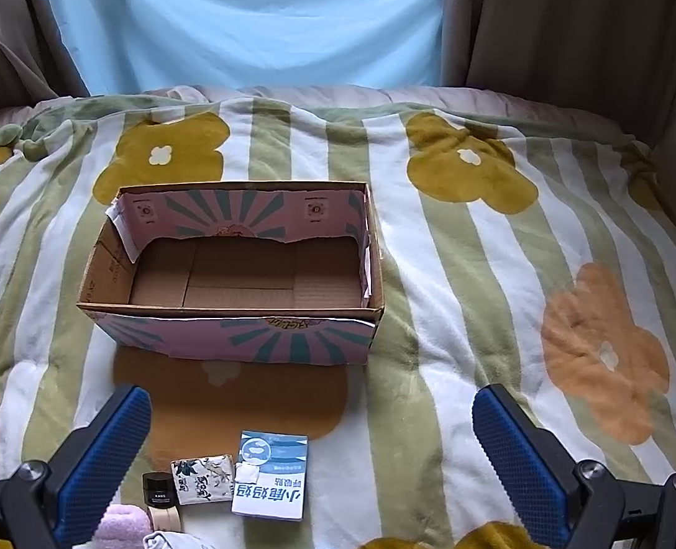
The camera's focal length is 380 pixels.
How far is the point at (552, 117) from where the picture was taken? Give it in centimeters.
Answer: 76.4
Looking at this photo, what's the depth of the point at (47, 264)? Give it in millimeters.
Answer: 454
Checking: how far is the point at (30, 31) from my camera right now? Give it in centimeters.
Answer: 60.4
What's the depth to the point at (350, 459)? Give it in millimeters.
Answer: 349
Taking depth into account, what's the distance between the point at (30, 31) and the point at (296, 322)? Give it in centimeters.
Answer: 106.3
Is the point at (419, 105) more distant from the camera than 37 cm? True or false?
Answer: true
